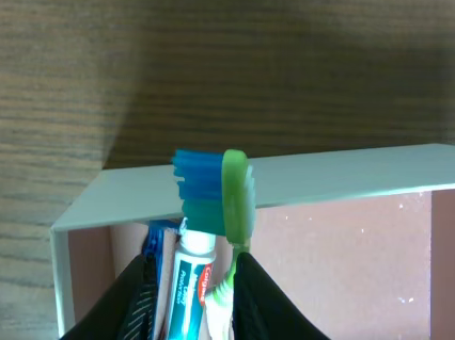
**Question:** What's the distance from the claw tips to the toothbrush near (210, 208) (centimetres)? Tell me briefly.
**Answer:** The gap from the gripper tips to the toothbrush near (210, 208) is around 2.3 cm.

